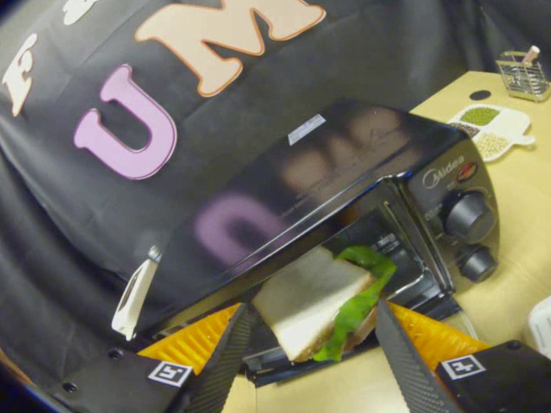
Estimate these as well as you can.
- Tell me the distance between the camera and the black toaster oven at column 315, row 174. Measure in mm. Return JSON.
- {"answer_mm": 176}
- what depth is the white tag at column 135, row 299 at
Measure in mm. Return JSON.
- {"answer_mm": 437}
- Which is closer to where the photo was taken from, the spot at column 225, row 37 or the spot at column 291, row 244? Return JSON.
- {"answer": "spot at column 291, row 244"}
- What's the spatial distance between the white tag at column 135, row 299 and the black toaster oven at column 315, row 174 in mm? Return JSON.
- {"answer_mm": 476}
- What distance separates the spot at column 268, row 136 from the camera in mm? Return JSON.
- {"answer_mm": 604}
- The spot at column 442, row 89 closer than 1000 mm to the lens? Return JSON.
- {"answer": true}
